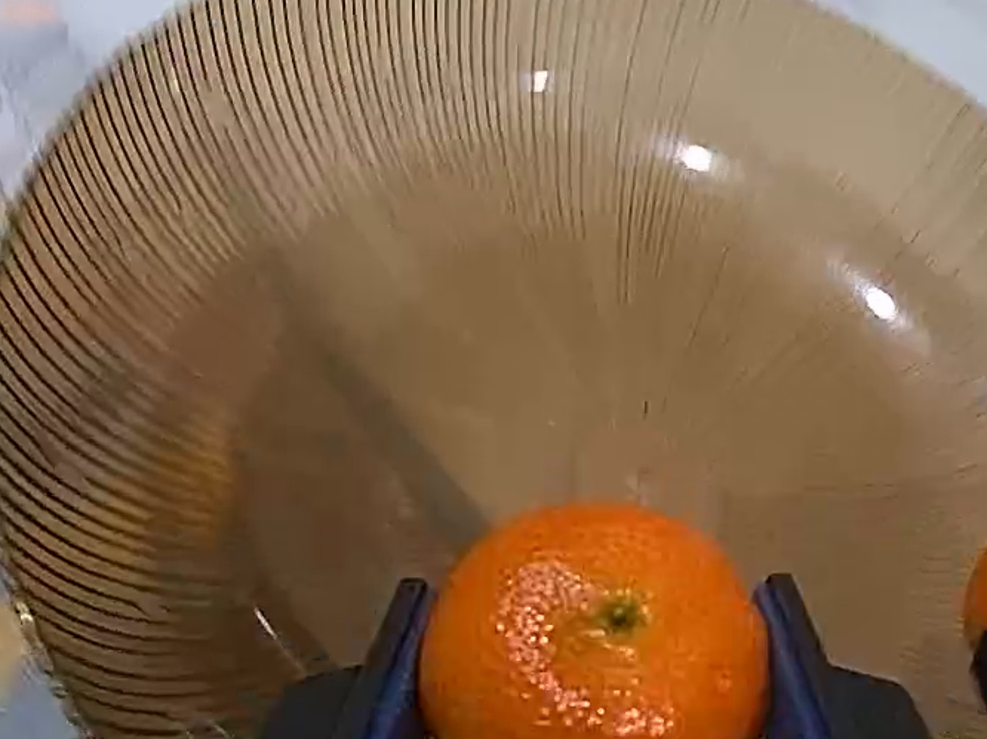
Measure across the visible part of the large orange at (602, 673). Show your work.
Actual span ≈ 4.0 cm
Endpoints: (420, 673), (766, 673)
Span in pixels = 766 - 420 = 346 px
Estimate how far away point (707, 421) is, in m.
0.229
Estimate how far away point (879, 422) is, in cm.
24.3
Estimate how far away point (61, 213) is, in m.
0.135
